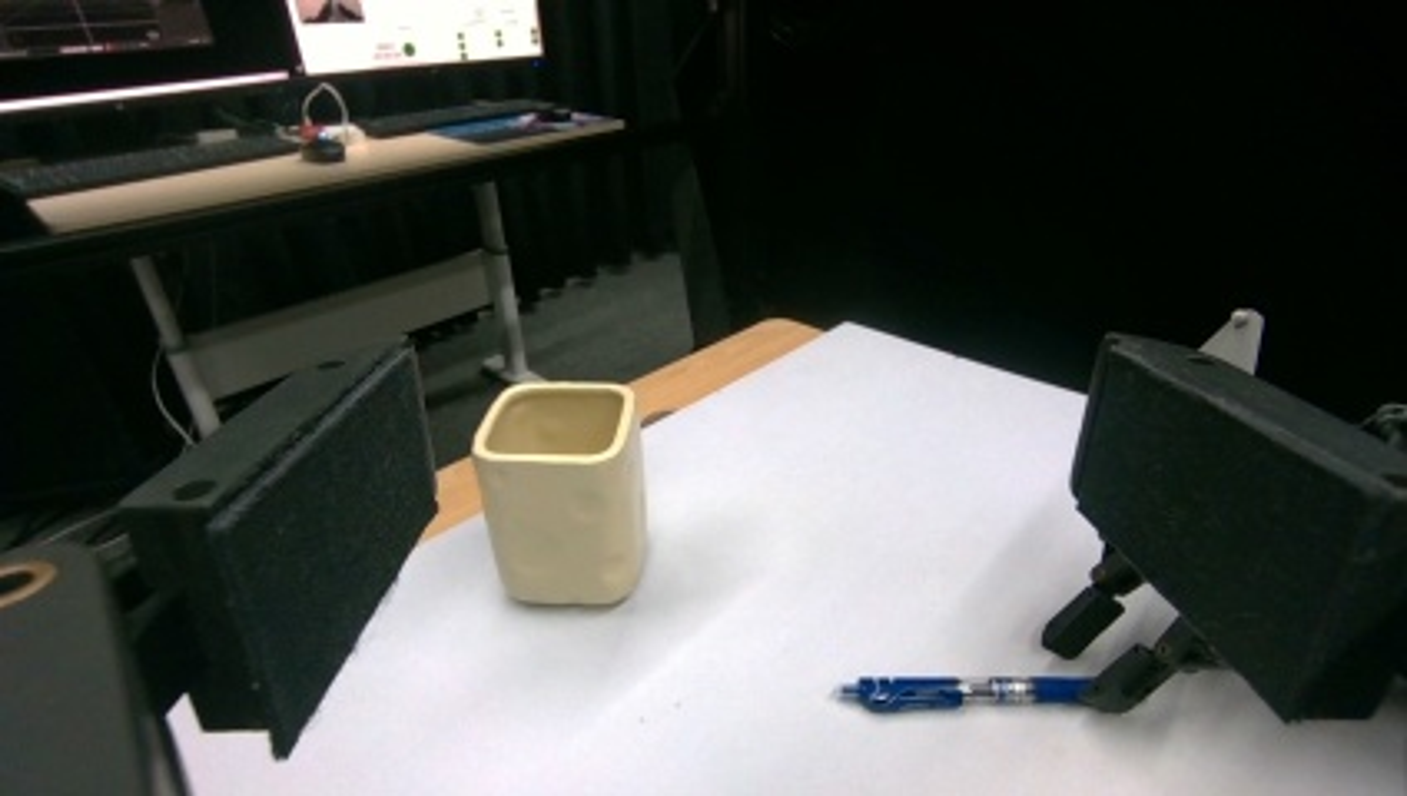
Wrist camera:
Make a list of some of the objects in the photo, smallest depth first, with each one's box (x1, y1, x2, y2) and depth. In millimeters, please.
1. blue pen: [836, 677, 1092, 713]; 352 mm
2. cream ceramic cup: [471, 381, 647, 604]; 363 mm
3. black keyboard: [0, 136, 299, 199]; 1105 mm
4. black keyboard: [355, 100, 557, 139]; 1461 mm

